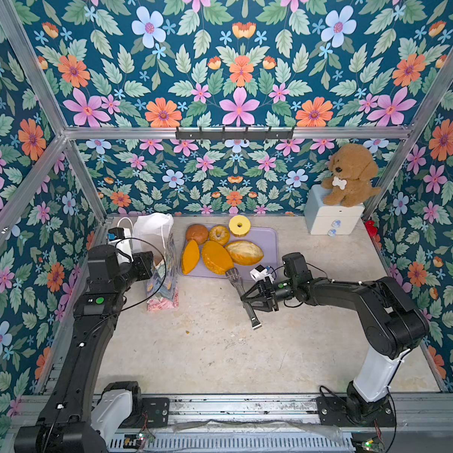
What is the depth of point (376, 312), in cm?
51.0
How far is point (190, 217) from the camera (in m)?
1.238
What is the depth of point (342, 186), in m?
0.973
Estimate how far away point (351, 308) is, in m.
0.591
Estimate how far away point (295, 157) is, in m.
1.054
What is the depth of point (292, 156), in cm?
105.2
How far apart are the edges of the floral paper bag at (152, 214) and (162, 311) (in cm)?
33.5
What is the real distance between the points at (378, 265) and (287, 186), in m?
0.472
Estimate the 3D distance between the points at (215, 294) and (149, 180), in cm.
53.5
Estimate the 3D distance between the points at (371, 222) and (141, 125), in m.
1.019
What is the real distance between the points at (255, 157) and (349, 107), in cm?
34.6
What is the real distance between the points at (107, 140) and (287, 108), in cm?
63.7
